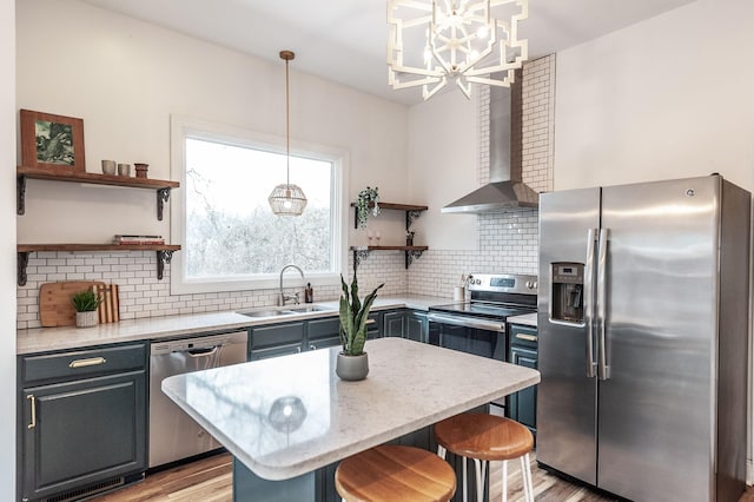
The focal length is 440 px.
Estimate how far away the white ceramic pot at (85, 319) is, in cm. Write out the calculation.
Opposite edges: (75, 319), (98, 319)
True size ≈ 15.2 cm
Apparent size = 98 − 75 = 23 px
Depth = focal length × true size ÷ apparent size = 440 × 15.2 ÷ 23 = 290.8 cm
